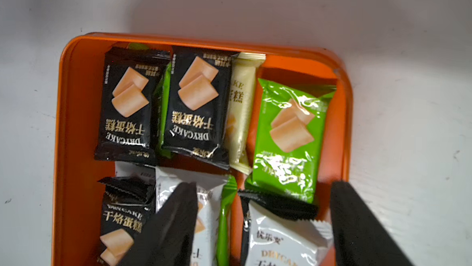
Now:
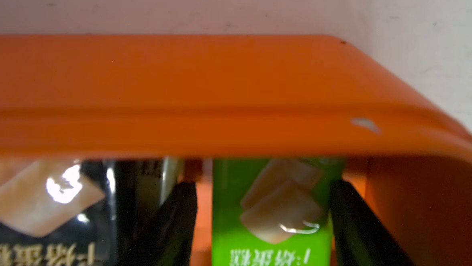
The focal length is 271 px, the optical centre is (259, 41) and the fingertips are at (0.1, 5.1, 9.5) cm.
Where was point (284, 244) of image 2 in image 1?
[291, 154]
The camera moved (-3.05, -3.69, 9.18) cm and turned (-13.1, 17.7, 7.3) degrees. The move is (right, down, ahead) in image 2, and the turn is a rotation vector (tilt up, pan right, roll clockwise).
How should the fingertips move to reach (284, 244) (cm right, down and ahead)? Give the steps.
In image 1: (291, 154)
Lens distortion: small
Corrected for the turn = (291, 154) rotated by (13.1, -17.7, -7.3) degrees = (217, 87)
Shift in y = 87 - 244 = -157 px
Pixels from centre = 87 - 41 = 46 px
Depth = (focal length * move down - pixels from centre * move ahead) / shift = (271 * (-3.69) - 46 * 9.18) / (-157) = (-999.99 - 422.28) / (-157) = -1422.27 / (-157) = 9.1 cm
Right of the camera ≈ 0.8 cm
Down from the camera ≈ 6.3 cm
Offset = (right, down, depth) - fingertips = (0.8, 6.3, 9.1) - (0.1, 5.1, 9.5) = (0.7, 1.2, -0.4) cm
Would closing now pinch that exact spot? yes
